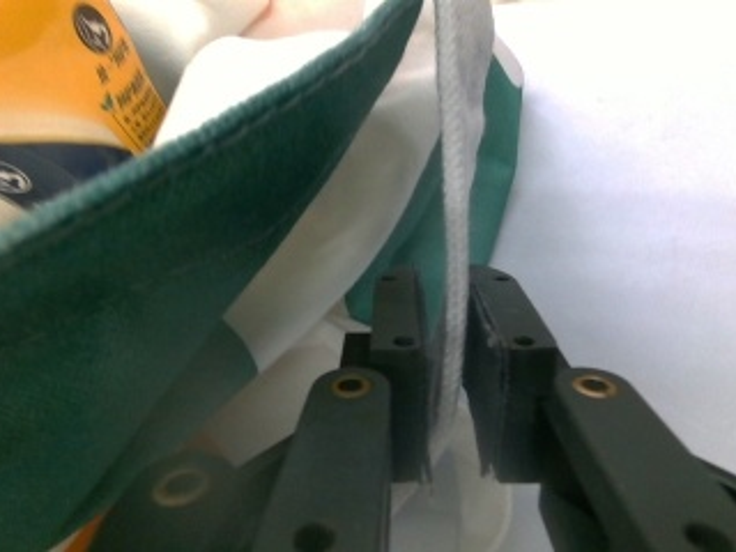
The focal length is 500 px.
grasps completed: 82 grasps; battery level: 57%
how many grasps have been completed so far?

82 grasps

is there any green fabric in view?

yes, there's dark green fabric in the picture.

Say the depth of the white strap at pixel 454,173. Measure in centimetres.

7.8 cm

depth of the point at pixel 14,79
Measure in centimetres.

11.4 cm

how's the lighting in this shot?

bright, a bit washed out on the right

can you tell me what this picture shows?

a black two-jawed gripper is around a white strap next to green and white fabric, with a yellow-orange printed item at the upper left and a plain white surface on the right.

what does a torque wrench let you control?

how tightly a bolt or nut is turned

